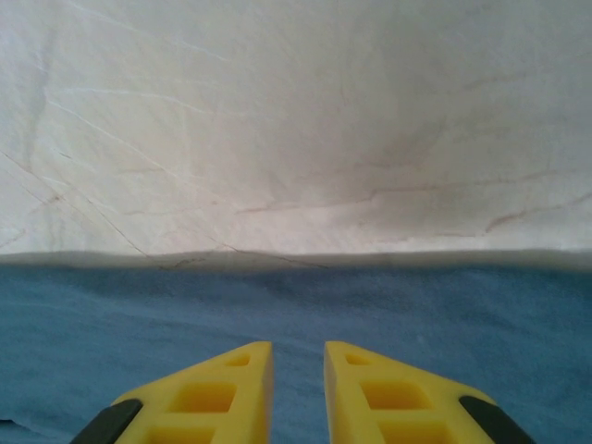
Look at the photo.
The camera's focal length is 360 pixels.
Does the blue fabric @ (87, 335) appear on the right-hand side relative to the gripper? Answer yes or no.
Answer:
No
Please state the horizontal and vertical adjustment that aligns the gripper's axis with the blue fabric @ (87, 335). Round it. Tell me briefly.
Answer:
Move 11 cm left and 6 cm down.
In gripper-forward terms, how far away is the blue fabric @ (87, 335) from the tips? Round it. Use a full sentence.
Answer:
The forward offset of the blue fabric @ (87, 335) from the gripper's fingertips along the gripper's axis is 8 cm.
